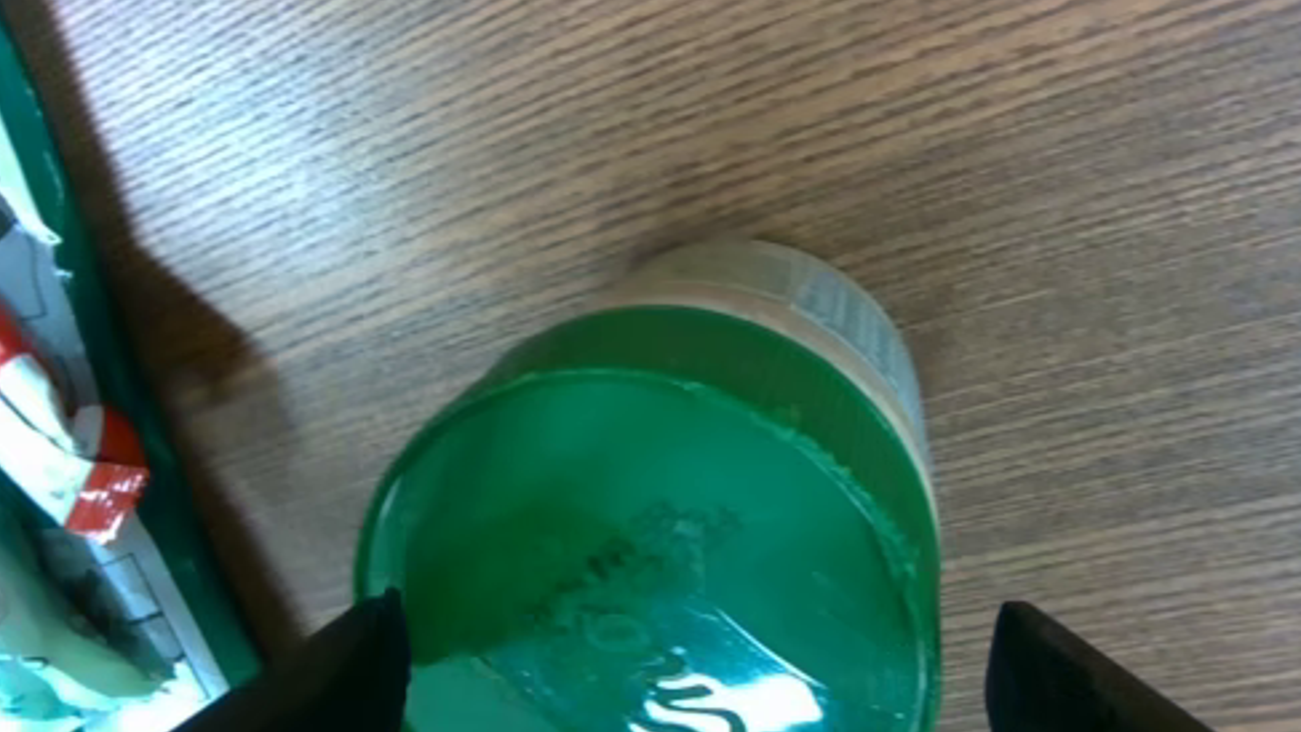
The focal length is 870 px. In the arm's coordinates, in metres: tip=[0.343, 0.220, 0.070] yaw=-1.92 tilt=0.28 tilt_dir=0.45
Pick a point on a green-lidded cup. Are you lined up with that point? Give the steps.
Green-lidded cup: at (647, 538)
Spot straight below the gripper: (694, 642)
Error right in the image ~ -0.003 m
Error up in the image ~ 0.015 m
Image right, in the arm's axes = (cos(yaw), sin(yaw)) = (cos(-1.92), sin(-1.92)) = (-0.342, -0.940)
Image up, in the arm's axes = (-sin(yaw), cos(yaw)) = (0.940, -0.342)
Move = error right * image right + error up * image up = -0.003 * (-0.342, -0.940) + 0.015 * (0.940, -0.342) = (0.015, -0.002) m
Goal = tip + move = (0.343, 0.220) + (0.015, -0.002) = (0.358, 0.218) m
Distance to move = sqrt(0.015**2 + (-0.002)**2) = 0.015 m
Lined up (within 0.02 m)? 0.015 < 0.02, so yes
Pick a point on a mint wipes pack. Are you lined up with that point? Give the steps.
Mint wipes pack: at (49, 642)
Spot straight below the gripper: (694, 642)
Error right in the image ~ -0.150 m
Error up in the image ~ -0.053 m
Image right, in the arm's axes = (cos(yaw), sin(yaw)) = (cos(-1.92), sin(-1.92)) = (-0.342, -0.940)
Image up, in the arm's axes = (-sin(yaw), cos(yaw)) = (0.940, -0.342)
Move = error right * image right + error up * image up = -0.150 * (-0.342, -0.940) + (-0.053) * (0.940, -0.342) = (0.001, 0.159) m
Goal = tip + move = (0.343, 0.220) + (0.001, 0.159) = (0.344, 0.379) m
Distance to move = sqrt(0.001**2 + 0.159**2) = 0.159 m
Lined up (within 0.02 m)? 0.159 >= 0.02, so no
